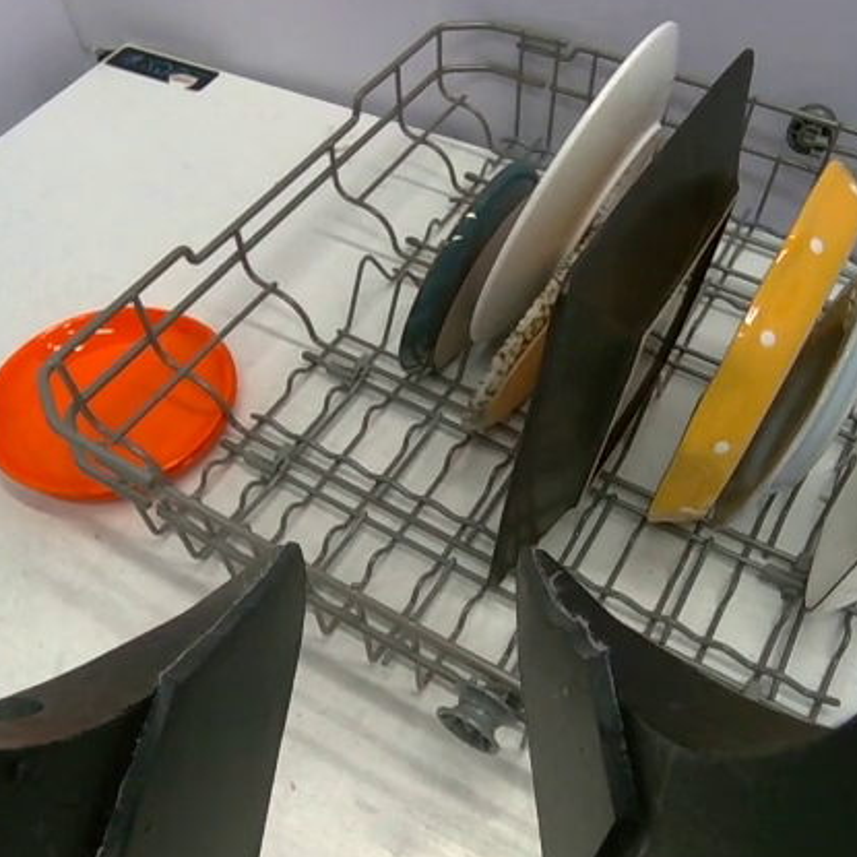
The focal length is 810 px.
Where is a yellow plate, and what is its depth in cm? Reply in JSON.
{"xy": [802, 275], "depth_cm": 31.9}
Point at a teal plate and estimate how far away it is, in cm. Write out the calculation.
Pixel: (509, 188)
Opposite edges: (402, 364), (518, 164)
Span in the image = √((518 − 402)² + (364 − 164)²) = 231 px
True span ≈ 12.7 cm
Distance from the camera = focal length × true span / span in the image = 810 × 12.7 / 231 = 44.5 cm
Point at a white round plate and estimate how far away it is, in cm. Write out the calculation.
Pixel: (628, 106)
Opposite edges: (470, 335), (677, 38)
Span in the image = √((677 − 470)² + (335 − 38)²) = 362 px
True span ≈ 18.2 cm
Distance from the camera = focal length × true span / span in the image = 810 × 18.2 / 362 = 40.7 cm
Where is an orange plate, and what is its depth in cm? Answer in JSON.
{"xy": [182, 426], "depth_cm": 49.5}
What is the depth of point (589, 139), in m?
0.375
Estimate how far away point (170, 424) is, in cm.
49.8
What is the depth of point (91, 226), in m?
0.619
